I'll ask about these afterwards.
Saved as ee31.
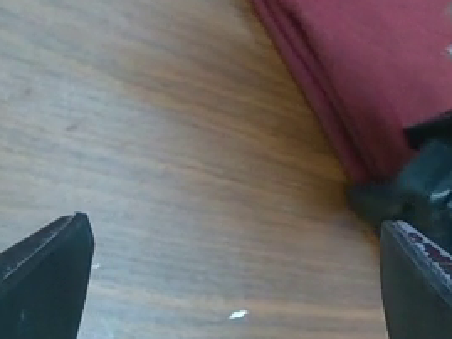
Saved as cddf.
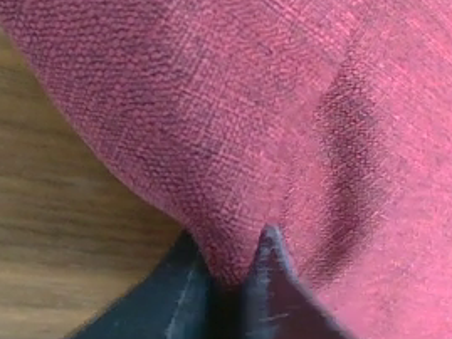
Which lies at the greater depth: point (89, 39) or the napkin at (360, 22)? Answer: From the camera's viewpoint, the farther of point (89, 39) and the napkin at (360, 22) is the napkin at (360, 22).
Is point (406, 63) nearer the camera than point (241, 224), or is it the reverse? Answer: Of point (406, 63) and point (241, 224), the lower depth value goes to point (241, 224).
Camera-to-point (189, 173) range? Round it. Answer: Judging by eye, point (189, 173) is 12 centimeters from the camera.
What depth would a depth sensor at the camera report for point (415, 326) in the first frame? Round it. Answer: The distance between the lens and point (415, 326) in the first frame is 12 centimeters.
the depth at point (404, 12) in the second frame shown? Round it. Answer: The depth at point (404, 12) in the second frame shown is 15 centimeters.
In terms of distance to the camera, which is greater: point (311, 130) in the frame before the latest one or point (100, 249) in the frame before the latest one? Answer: Of point (311, 130) in the frame before the latest one and point (100, 249) in the frame before the latest one, the camera is farther from point (311, 130) in the frame before the latest one.
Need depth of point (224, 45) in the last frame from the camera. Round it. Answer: The depth at point (224, 45) in the last frame is 12 centimeters.
